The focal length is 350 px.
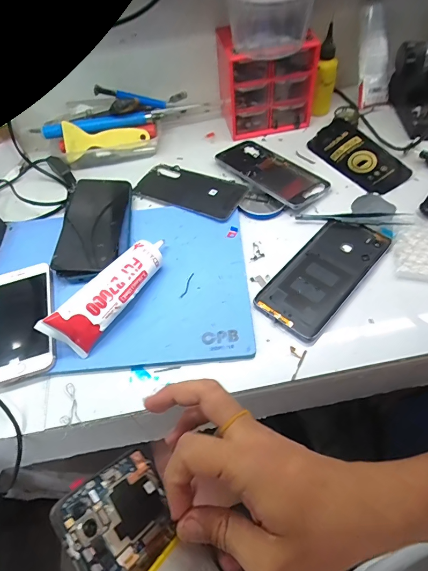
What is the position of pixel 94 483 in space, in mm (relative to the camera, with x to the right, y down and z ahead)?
(-76, 126, 226)

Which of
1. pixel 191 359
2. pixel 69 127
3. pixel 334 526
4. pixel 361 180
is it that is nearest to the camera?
pixel 334 526

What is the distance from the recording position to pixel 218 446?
0.746 ft

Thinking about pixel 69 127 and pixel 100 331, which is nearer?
pixel 100 331

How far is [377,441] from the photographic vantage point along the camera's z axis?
1.805 ft

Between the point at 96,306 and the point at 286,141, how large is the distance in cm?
39.1

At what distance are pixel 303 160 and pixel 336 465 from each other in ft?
1.391

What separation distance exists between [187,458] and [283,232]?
0.302 meters

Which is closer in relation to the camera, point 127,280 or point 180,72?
point 127,280

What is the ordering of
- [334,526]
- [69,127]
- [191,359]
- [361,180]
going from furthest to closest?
[69,127]
[361,180]
[191,359]
[334,526]

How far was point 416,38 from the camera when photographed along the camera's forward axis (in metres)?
0.527

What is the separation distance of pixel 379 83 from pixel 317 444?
607mm

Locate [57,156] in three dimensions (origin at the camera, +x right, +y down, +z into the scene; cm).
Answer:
(-24.2, -19.9, 54.8)

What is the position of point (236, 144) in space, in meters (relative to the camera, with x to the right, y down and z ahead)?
(0.036, -0.225, 0.567)

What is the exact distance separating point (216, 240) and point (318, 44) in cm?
33.7

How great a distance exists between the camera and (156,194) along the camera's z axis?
19.64 inches

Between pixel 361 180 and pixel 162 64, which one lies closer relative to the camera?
pixel 361 180

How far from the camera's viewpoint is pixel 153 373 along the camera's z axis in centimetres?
35.6

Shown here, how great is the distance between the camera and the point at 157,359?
14.10 inches

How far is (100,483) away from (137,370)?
134 millimetres

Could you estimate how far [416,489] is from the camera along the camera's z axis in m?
0.233

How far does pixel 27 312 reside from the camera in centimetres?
42.7

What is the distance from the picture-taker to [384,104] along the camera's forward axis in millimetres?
610
